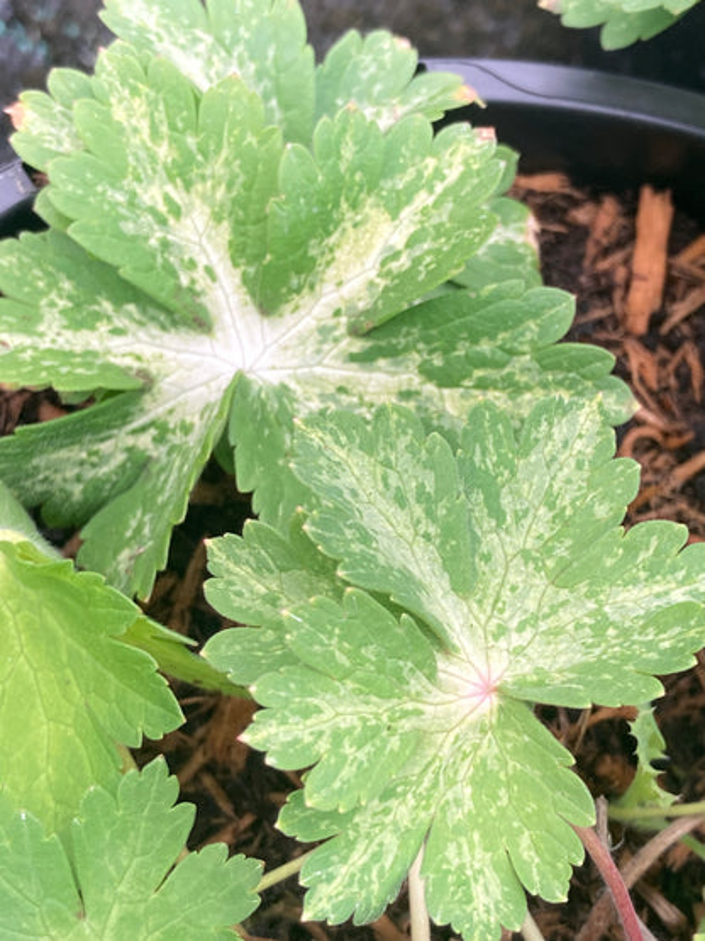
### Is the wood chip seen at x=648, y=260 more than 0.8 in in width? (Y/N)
N

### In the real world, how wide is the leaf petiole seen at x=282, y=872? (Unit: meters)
roughly 0.002 m

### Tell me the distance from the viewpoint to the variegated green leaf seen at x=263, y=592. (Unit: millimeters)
252 mm, roughly.

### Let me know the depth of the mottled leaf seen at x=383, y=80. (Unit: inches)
It's roughly 11.7 in from the lens.

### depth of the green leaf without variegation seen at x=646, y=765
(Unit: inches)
Depth: 10.8 in.

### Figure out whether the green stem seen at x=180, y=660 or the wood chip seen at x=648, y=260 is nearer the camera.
The green stem, it seems.

